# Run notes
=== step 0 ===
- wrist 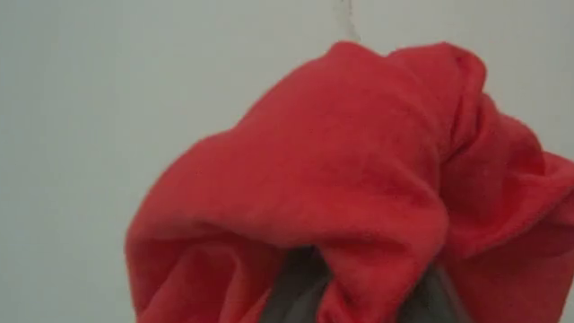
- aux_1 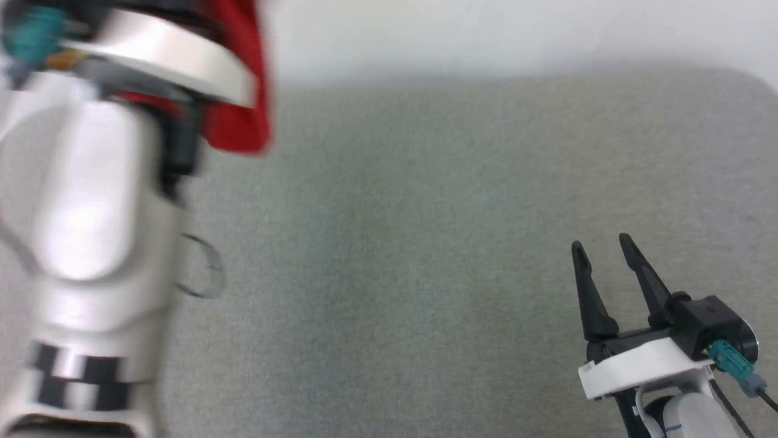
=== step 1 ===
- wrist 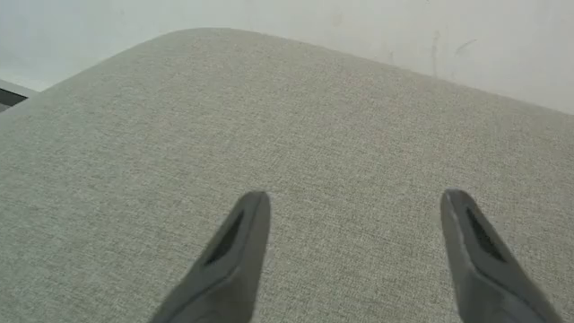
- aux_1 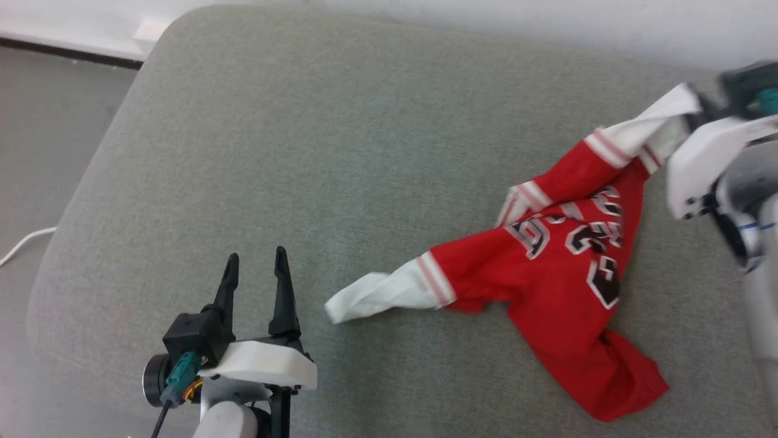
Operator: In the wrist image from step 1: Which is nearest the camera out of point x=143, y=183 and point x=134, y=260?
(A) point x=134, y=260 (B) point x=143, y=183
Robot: (A) point x=134, y=260
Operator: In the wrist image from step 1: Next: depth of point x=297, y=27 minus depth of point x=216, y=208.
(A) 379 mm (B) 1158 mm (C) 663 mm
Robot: (A) 379 mm
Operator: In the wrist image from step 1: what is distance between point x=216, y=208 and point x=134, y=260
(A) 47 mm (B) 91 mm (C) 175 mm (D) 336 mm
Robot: (A) 47 mm
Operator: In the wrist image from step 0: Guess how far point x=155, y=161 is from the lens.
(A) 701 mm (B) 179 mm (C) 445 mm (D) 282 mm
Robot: (C) 445 mm
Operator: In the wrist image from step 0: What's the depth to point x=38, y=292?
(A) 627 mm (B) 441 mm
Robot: (B) 441 mm
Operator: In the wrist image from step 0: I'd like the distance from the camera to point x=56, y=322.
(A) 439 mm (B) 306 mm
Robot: (A) 439 mm
